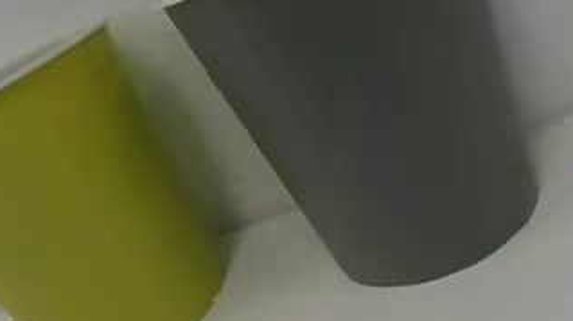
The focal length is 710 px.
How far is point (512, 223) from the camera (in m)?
0.452
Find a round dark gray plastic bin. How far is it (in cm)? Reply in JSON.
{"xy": [372, 61], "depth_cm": 37.9}
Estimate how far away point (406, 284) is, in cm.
46.2
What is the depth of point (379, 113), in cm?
39.5
